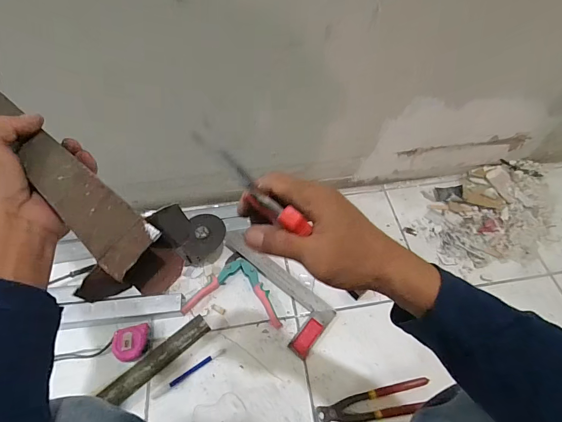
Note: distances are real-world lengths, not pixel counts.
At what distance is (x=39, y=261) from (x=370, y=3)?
648 mm

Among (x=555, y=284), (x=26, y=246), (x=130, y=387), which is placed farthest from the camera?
(x=555, y=284)

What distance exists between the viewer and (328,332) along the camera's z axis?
694 mm

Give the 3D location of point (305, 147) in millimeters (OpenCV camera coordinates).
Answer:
(57, -146, 759)

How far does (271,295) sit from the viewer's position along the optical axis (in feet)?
2.44

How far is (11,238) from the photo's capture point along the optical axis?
22.7 centimetres

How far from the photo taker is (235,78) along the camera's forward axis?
67.4cm

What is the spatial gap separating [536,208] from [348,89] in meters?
0.59

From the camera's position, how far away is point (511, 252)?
2.620 feet

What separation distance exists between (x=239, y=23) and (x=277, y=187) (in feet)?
1.66

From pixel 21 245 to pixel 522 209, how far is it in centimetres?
101.3

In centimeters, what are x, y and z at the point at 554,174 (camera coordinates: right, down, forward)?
(79.3, -10.5, 94.2)

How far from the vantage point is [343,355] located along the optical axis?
669 millimetres

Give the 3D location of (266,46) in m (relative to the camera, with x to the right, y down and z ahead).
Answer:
(-0.028, -0.322, 0.653)

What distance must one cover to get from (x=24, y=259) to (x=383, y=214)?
806mm

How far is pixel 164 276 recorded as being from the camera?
0.687 ft

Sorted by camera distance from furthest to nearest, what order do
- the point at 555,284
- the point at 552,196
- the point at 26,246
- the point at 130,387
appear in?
the point at 552,196 > the point at 555,284 > the point at 130,387 > the point at 26,246

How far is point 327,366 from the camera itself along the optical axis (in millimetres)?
659

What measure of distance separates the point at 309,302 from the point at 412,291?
49.4 centimetres

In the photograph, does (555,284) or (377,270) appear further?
(555,284)

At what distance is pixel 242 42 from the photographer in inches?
25.70

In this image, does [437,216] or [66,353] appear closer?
[66,353]

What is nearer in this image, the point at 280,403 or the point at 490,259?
the point at 280,403
